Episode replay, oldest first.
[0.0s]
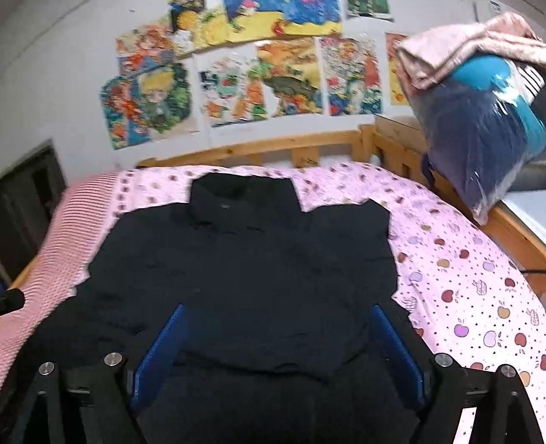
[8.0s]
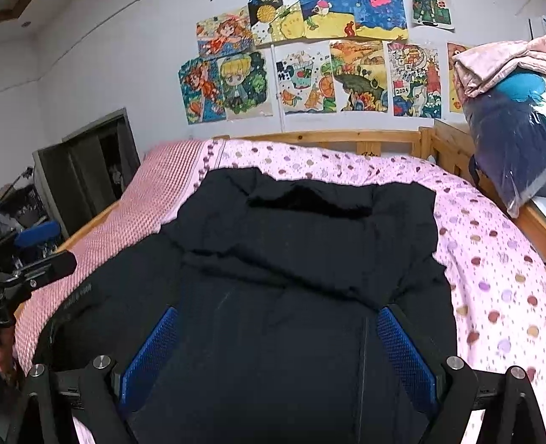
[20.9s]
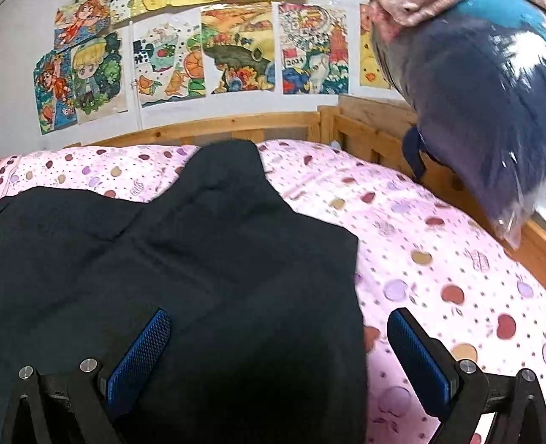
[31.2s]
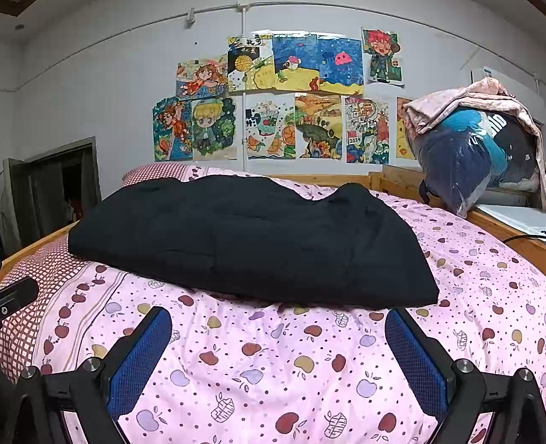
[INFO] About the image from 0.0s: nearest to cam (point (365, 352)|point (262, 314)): point (365, 352)
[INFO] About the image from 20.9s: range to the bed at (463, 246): 17.8 cm
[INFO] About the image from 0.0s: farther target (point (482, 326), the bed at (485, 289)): the bed at (485, 289)
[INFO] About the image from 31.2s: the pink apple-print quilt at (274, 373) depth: 19.4 cm
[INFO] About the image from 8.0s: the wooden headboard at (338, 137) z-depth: 117.2 cm
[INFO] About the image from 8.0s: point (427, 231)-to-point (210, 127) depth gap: 101.1 cm
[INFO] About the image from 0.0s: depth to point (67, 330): 27.0 cm
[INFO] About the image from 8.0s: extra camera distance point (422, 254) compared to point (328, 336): 7.3 cm
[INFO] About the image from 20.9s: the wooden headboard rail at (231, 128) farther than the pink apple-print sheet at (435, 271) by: 71.2 cm
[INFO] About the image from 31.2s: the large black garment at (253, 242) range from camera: 29.5 cm
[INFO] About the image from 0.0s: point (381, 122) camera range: 98.7 cm
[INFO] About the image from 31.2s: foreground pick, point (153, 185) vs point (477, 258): point (477, 258)
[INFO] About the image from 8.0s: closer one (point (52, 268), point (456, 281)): point (52, 268)
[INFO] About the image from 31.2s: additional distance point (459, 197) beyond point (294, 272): 28.9 cm
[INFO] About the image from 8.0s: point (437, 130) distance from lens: 97.2 cm
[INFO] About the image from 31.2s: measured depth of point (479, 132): 52.4 cm
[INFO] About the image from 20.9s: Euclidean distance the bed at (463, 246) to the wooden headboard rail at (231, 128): 84.4 cm
